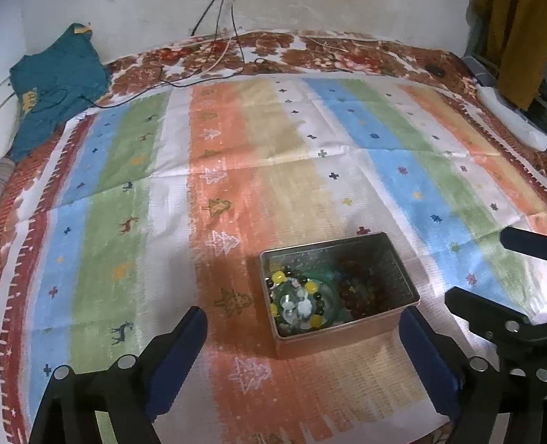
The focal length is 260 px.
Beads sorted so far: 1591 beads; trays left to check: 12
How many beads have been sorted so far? 1591 beads
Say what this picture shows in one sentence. A black gripper is held over an open metal container with small items in it, resting on a table covered with a striped, patterned cloth.
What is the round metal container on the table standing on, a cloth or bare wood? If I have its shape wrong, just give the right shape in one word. Rectangular
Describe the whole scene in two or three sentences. A table is spread with a cloth in pastel stripes of orange, blue, green and cream, dotted with small star and animal-like figures and edged in dark red. An open metal container holding small beads and other little items sits near the front, with black gripper parts around the lower edge of the view. A dark teal fabric item lies at the back left, and a dark cable runs across the back of the table.
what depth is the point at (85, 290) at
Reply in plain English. Roughly 0.276 meters from the viewpoint.
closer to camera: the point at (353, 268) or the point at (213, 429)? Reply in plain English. That would be the point at (213, 429).
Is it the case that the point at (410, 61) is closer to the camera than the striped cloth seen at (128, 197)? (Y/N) N
